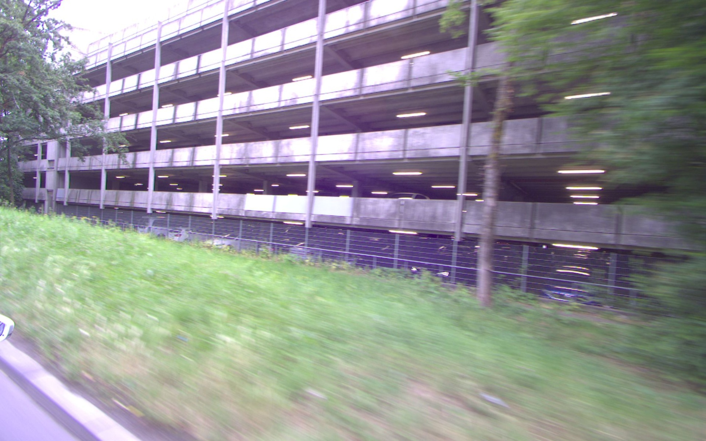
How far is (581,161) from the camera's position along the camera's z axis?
19.3ft

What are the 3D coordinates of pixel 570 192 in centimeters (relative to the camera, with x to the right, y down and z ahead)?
(1360, -228, 2290)

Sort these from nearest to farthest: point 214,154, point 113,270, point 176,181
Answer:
point 113,270, point 214,154, point 176,181

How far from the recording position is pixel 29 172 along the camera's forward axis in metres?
39.9

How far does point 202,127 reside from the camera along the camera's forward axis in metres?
24.3

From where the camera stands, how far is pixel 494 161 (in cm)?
981

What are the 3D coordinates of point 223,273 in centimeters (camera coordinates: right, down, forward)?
(-220, 71, 610)

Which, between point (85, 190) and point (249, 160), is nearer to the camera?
point (249, 160)

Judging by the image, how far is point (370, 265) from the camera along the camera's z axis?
15990 mm

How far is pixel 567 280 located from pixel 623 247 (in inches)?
73.3

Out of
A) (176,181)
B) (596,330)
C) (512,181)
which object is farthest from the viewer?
(176,181)

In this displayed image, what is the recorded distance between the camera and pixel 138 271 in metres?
6.04

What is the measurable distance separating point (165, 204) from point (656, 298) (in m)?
26.6

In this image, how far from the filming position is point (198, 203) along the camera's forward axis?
23098mm

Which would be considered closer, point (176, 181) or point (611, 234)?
point (611, 234)

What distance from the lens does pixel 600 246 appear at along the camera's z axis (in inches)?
457

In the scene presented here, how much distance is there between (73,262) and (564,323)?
10.2 metres

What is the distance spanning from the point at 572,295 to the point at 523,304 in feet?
9.40

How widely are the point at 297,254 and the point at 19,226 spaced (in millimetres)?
10837

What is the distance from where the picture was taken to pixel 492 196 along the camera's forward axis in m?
9.81

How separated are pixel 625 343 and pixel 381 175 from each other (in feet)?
49.6

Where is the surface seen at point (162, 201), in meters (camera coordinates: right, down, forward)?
(-13.43, -1.92, 25.36)

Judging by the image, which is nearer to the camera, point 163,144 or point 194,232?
point 194,232
